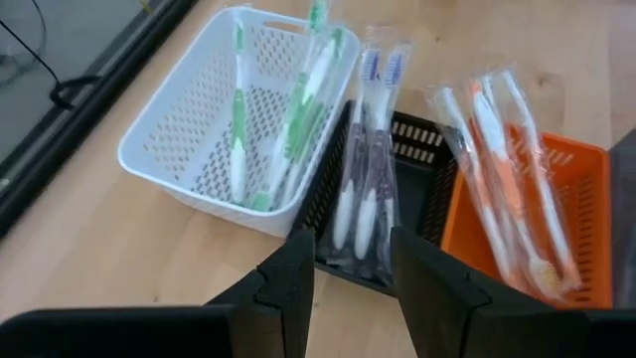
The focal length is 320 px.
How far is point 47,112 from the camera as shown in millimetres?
1422

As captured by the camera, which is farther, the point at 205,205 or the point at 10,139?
the point at 10,139

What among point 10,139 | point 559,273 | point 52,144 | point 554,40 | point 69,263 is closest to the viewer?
point 559,273

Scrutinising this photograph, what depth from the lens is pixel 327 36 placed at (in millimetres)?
298

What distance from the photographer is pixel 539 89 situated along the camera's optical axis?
36.3 centimetres

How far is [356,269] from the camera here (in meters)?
0.269

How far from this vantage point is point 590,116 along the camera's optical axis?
1.131 feet

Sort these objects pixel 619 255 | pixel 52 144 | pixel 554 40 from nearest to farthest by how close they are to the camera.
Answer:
pixel 619 255, pixel 52 144, pixel 554 40

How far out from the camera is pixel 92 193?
12.53 inches

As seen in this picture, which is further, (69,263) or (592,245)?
(69,263)

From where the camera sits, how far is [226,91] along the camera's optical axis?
346 mm

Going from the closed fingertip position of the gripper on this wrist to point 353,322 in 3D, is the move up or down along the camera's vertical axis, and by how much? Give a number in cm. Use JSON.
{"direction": "down", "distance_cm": 9.5}

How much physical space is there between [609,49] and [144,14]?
6.574ft

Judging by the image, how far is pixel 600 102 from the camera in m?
0.353

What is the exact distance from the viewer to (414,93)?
1.199 feet

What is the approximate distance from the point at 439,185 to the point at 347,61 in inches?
5.40

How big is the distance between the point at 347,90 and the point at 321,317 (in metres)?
0.188

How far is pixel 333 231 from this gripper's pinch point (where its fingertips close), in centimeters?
17.5

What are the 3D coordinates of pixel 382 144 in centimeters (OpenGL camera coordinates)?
(5.1, 3.1, -26.9)

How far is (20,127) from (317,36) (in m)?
1.703

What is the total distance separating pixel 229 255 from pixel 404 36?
335 millimetres

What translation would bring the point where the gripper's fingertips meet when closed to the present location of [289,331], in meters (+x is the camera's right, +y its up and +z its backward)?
(-0.016, -0.011, 0.044)

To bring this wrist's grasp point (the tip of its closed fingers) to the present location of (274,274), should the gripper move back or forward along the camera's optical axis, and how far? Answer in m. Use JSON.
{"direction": "back", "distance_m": 0.038}

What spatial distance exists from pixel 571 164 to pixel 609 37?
24.6cm

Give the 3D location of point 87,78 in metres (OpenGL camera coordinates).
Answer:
(-0.998, 0.446, -1.365)

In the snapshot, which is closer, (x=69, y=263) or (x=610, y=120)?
(x=69, y=263)

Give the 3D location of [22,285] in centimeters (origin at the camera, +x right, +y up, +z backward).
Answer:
(-26.1, -9.1, -27.9)
